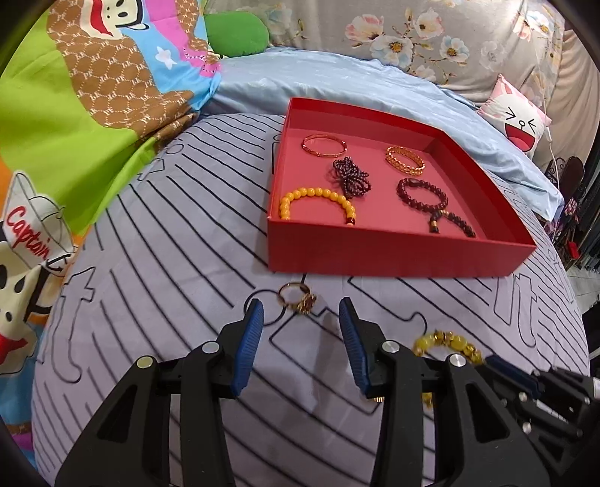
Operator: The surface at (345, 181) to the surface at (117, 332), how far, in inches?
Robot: Close to 9in.
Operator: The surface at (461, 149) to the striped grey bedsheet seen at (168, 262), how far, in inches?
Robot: Close to 14in.
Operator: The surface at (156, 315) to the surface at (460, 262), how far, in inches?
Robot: Close to 8in.
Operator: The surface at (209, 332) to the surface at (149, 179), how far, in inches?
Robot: Close to 7in.
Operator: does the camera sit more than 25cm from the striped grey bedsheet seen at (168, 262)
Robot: no
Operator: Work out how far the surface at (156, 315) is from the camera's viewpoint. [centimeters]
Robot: I'd say 12cm.
